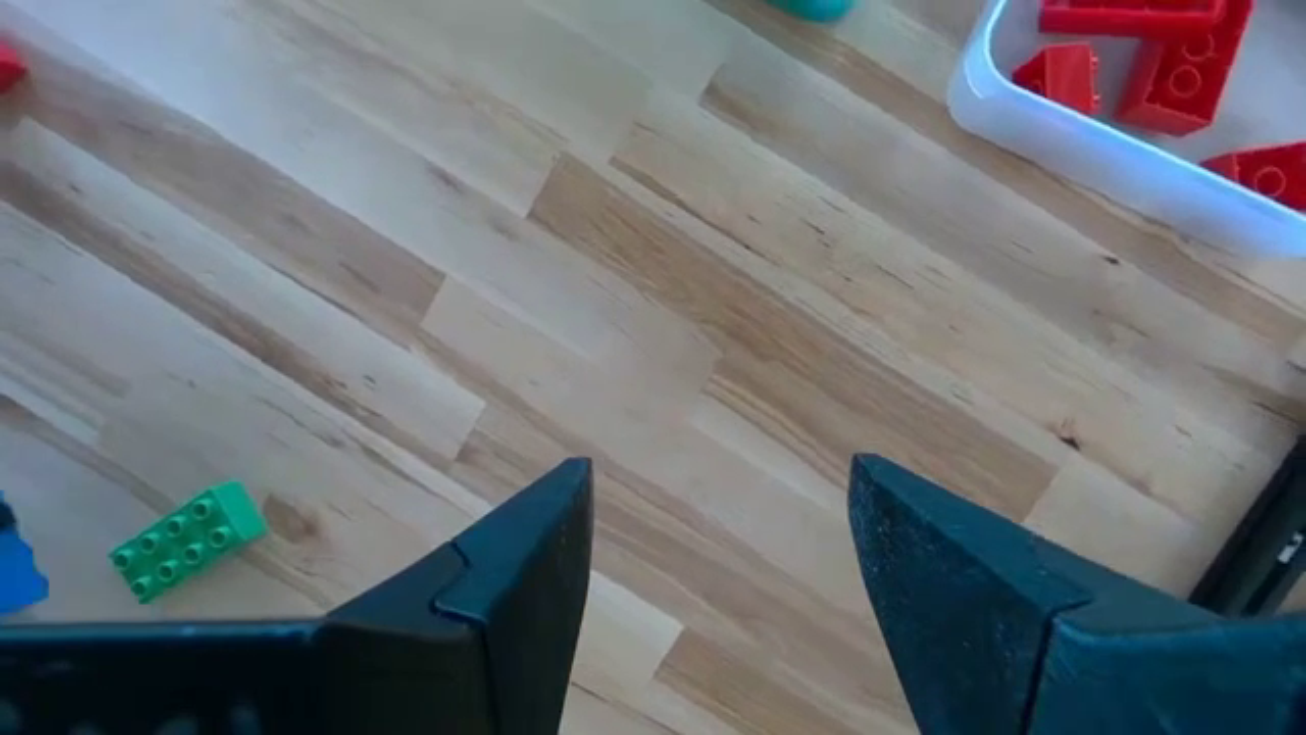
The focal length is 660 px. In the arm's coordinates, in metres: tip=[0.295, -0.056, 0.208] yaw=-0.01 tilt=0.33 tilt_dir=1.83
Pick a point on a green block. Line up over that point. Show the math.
Green block: at (215, 523)
Going straight down, the gripper lands at: (730, 389)
Offset right in the image ≈ -0.254 m
Offset up in the image ≈ -0.066 m
Image right, in the arm's axes = (cos(yaw), sin(yaw)) = (cos(-0.01), sin(-0.01)) = (1.000, -0.010)
Image up, in the arm's axes = (-sin(yaw), cos(yaw)) = (0.010, 1.000)
Move = offset right × image right + offset up × image up = -0.254 × (1.000, -0.010) + (-0.066) × (0.010, 1.000) = (-0.255, -0.063) m
New position = tip + move = (0.295, -0.056) + (-0.255, -0.063) = (0.040, -0.119) m
Distance to move = √((-0.255)² + (-0.063)²) = 0.263 m
Lined up already (within 0.02 m)? 0.263 ≥ 0.02, so no
